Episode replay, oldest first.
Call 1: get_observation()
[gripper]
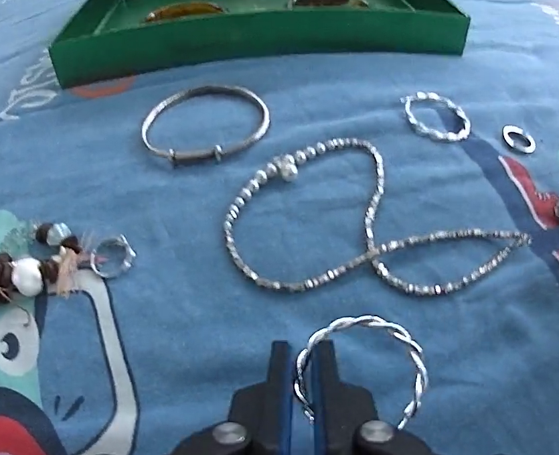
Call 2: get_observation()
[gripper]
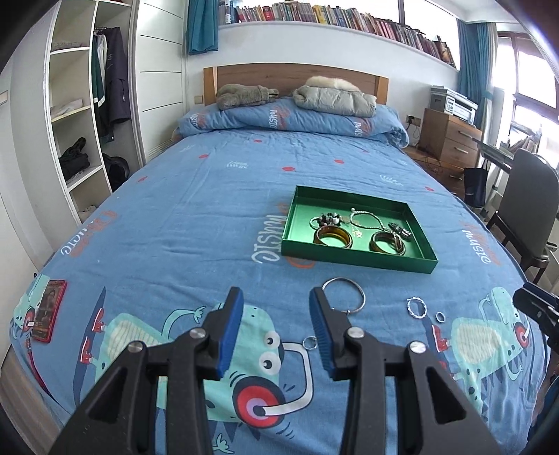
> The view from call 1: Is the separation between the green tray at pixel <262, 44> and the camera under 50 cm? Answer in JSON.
{"result": true}
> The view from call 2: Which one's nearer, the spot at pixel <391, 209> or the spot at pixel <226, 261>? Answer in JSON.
{"result": "spot at pixel <226, 261>"}
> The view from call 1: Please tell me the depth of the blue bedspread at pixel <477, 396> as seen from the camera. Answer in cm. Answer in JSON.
{"result_cm": 12.8}
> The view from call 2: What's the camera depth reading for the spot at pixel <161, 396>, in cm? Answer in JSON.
{"result_cm": 18.1}
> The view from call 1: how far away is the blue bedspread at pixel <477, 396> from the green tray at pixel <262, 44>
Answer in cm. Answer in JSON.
{"result_cm": 23.9}
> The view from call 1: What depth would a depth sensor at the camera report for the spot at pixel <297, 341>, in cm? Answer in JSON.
{"result_cm": 14.7}
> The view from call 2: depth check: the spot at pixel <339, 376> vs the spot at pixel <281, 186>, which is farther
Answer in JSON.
{"result": "spot at pixel <281, 186>"}
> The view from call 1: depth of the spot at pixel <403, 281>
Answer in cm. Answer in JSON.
{"result_cm": 15.8}
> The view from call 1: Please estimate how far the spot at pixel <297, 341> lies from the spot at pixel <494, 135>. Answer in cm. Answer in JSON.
{"result_cm": 16.7}
